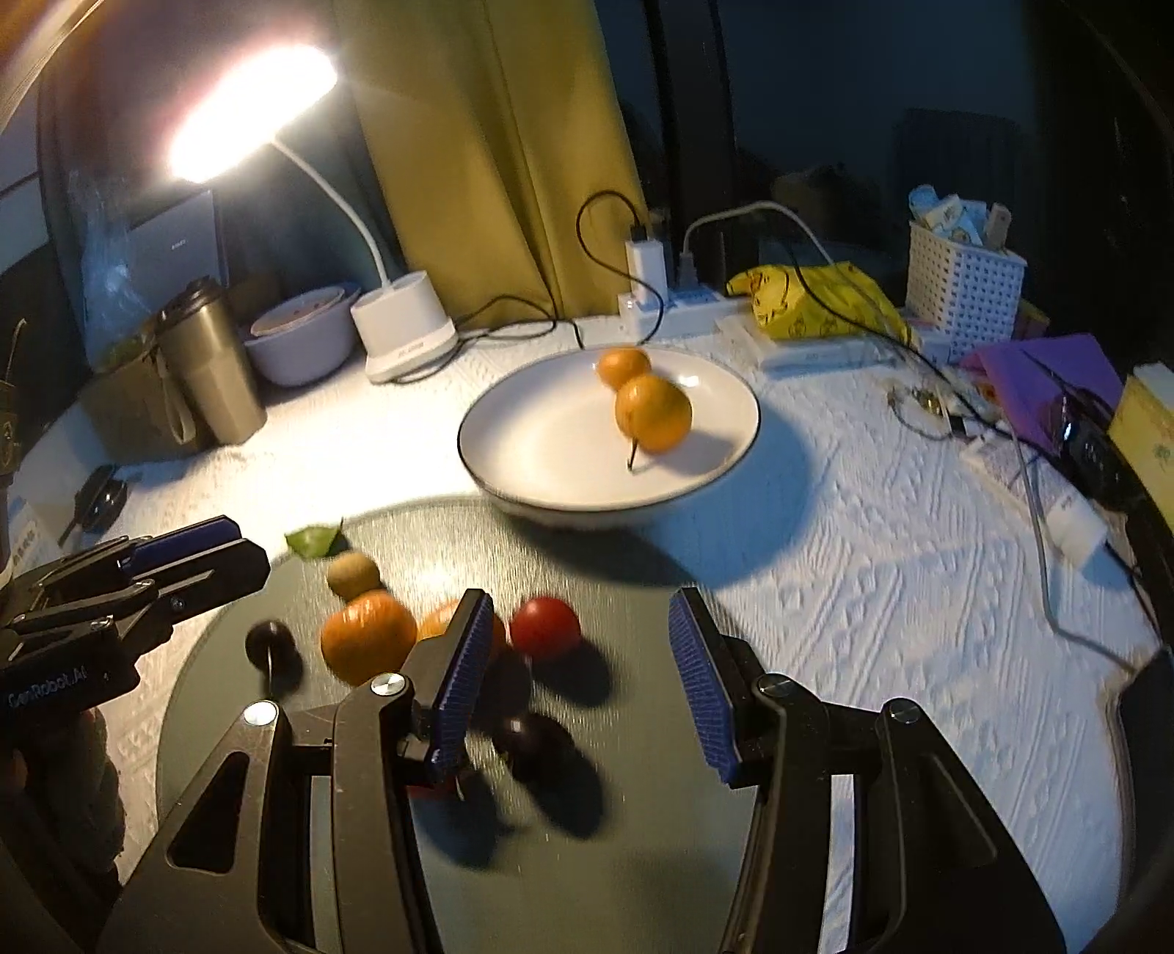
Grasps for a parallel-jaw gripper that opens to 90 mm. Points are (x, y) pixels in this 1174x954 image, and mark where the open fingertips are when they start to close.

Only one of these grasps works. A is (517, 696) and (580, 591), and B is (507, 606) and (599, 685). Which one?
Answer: A

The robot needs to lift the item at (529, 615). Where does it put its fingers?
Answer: [[548, 702], [552, 589]]

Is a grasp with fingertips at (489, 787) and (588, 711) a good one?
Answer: Yes

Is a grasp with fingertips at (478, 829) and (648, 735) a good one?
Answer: No

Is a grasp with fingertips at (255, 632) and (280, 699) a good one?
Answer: Yes

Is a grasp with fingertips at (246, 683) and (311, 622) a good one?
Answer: Yes

